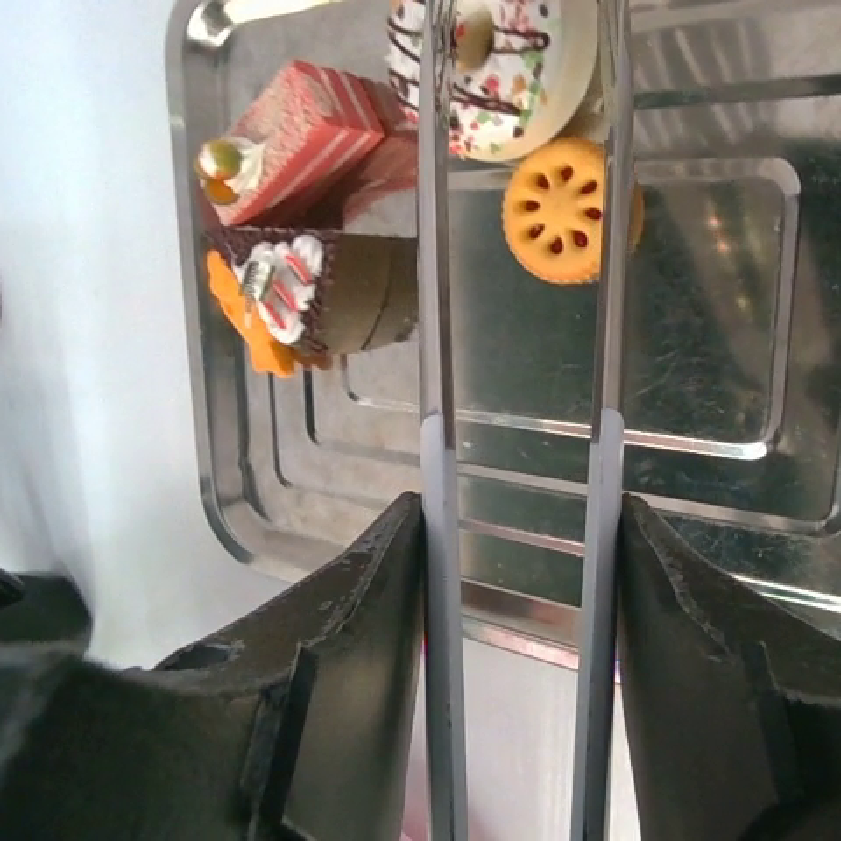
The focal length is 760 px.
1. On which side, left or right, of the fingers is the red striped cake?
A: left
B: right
A
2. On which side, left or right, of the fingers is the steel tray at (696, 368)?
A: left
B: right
B
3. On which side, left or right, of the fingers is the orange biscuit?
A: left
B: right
B
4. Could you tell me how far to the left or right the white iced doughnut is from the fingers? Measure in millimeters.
Left 7 mm
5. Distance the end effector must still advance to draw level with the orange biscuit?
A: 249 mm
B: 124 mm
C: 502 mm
B
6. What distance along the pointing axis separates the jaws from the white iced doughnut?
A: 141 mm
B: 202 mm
A
